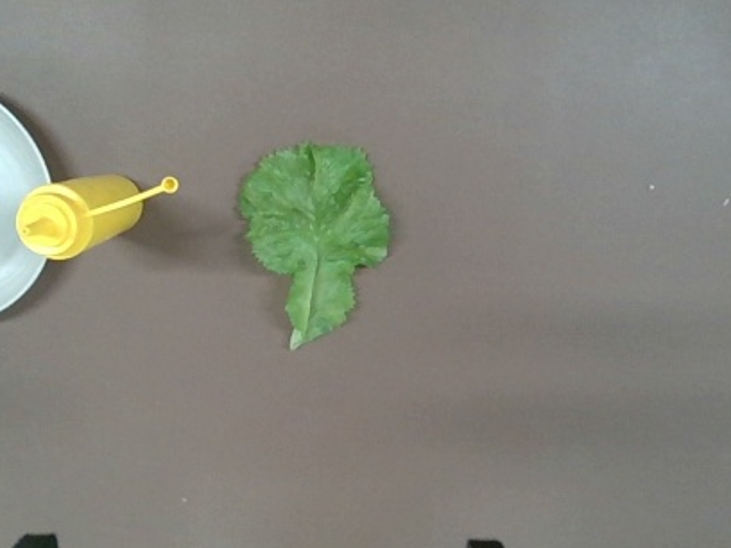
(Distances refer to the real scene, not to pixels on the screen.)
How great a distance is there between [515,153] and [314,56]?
17.8cm

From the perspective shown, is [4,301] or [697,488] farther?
[697,488]

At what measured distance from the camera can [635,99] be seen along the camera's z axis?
1.884 feet

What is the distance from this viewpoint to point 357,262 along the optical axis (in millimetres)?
571

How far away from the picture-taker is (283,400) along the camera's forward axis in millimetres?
602

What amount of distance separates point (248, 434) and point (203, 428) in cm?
4.0

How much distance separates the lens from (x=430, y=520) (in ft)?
2.083

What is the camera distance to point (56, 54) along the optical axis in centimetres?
53.2

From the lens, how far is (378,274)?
587 millimetres

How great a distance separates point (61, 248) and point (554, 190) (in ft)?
1.260

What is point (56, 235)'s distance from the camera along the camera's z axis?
0.409 meters

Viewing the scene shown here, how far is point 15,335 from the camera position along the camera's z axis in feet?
1.881

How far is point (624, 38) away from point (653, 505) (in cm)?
41.2

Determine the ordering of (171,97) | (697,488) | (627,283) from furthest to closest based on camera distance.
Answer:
(697,488) → (627,283) → (171,97)

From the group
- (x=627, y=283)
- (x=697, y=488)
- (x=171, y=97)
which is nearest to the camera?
(x=171, y=97)

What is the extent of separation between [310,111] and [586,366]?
321 mm

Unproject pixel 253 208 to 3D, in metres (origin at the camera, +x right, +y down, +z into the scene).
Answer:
(-0.091, -0.053, 0.558)

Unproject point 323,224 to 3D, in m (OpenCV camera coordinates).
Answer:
(-0.034, -0.039, 0.559)

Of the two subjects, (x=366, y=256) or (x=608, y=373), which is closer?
(x=366, y=256)

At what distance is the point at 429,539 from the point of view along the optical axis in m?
0.639

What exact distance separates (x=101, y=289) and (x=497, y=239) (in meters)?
0.335

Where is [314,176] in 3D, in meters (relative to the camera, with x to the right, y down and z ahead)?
(-0.041, -0.077, 0.554)

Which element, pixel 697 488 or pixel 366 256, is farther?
pixel 697 488
